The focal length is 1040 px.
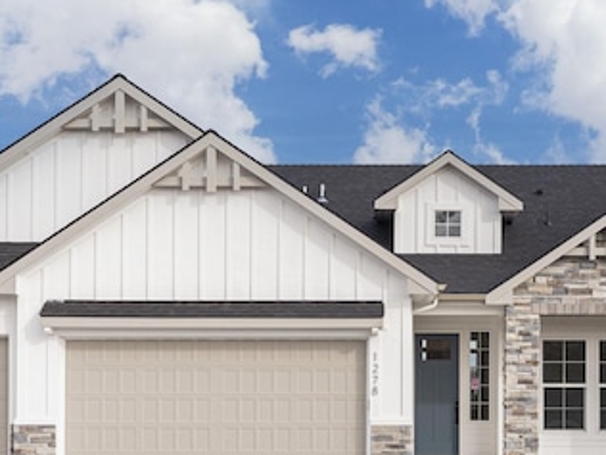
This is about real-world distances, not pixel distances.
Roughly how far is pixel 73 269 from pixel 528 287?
7694mm

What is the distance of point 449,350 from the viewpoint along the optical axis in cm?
1925

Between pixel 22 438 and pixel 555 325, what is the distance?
375 inches

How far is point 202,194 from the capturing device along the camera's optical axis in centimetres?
1632

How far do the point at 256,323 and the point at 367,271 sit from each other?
1.96m

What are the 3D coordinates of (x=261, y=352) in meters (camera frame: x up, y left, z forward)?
(-1.94, 0.64, 16.09)

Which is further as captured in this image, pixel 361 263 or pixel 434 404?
pixel 434 404

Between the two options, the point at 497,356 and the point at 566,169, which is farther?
the point at 566,169

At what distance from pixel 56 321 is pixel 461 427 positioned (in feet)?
25.6

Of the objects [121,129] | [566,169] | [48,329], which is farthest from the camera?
[566,169]

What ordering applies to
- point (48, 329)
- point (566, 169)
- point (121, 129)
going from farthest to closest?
point (566, 169), point (121, 129), point (48, 329)

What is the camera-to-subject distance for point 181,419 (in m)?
16.0

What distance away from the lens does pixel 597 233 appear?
58.6 feet

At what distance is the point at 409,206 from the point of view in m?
20.3

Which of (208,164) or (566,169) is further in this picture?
(566,169)

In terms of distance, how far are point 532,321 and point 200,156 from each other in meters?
6.39

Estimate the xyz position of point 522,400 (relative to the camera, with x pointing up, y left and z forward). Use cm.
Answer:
(-298, -379, 1764)

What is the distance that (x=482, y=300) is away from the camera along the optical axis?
1787cm

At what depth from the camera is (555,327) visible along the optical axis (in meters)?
18.8

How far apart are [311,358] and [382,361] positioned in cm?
111

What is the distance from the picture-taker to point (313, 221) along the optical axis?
16.3 meters

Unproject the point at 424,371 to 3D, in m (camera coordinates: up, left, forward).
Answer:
(-2.70, -2.28, 19.25)

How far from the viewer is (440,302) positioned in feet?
59.0
